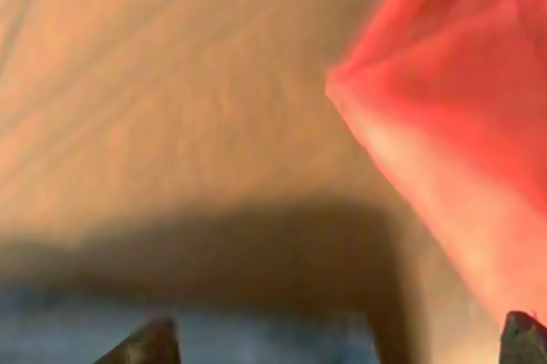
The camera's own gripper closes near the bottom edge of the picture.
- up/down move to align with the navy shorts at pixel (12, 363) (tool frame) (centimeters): down: 15
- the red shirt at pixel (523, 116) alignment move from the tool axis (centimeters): right: 5 and up: 3
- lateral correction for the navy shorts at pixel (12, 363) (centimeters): left: 18
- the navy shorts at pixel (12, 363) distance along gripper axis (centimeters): 14
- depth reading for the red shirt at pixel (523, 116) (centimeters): 13
